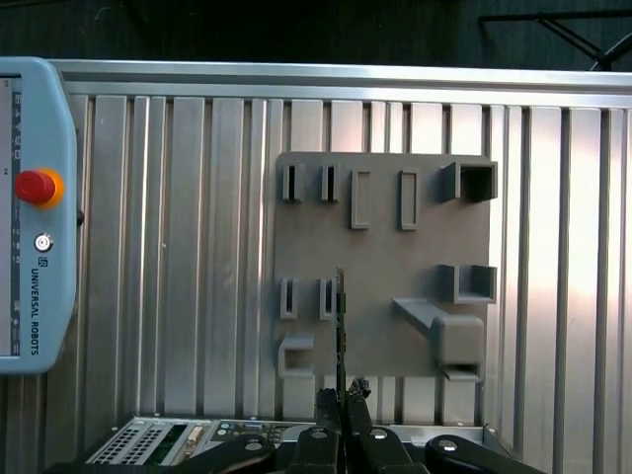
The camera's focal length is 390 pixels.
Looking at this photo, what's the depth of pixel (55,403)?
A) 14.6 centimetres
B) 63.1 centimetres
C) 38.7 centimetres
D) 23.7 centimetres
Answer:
C) 38.7 centimetres
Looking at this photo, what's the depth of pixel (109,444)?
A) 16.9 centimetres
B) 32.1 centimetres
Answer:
B) 32.1 centimetres
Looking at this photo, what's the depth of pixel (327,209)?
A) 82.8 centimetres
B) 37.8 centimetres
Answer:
B) 37.8 centimetres
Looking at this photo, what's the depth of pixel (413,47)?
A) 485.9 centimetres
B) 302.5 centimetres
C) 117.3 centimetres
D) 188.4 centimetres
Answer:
C) 117.3 centimetres
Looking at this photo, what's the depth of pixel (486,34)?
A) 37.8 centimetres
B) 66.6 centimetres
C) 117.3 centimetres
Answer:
C) 117.3 centimetres
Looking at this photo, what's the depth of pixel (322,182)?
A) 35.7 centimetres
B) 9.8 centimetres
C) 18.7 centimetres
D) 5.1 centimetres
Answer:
A) 35.7 centimetres
